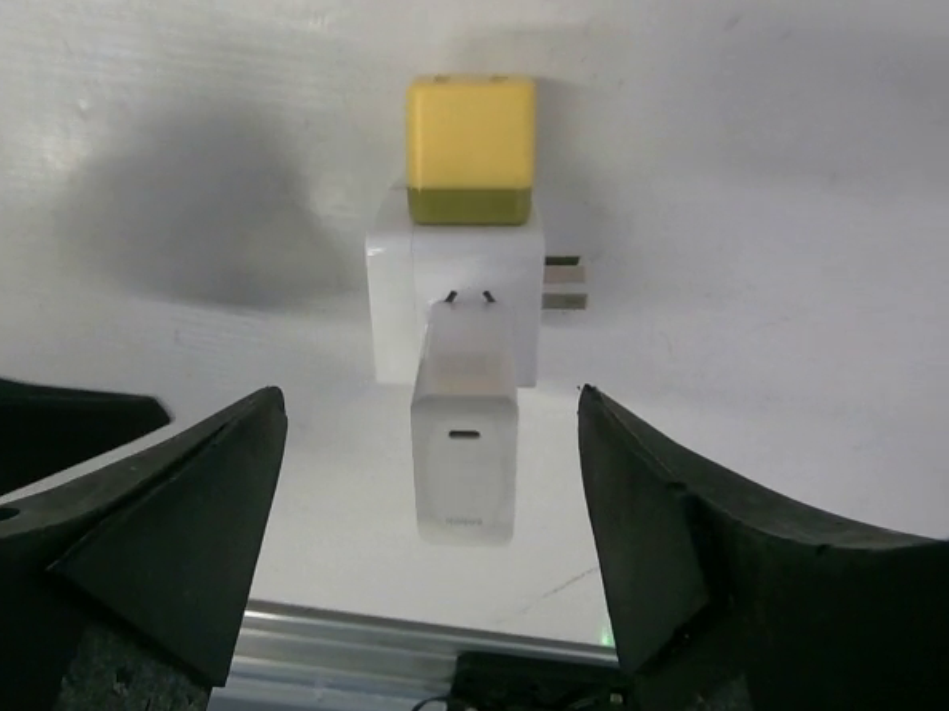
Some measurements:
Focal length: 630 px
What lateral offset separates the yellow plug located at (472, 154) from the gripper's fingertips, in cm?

1.1 centimetres to the right

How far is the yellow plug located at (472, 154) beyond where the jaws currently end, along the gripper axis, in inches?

3.3 inches

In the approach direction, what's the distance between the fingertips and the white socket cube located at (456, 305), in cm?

5.7 centimetres

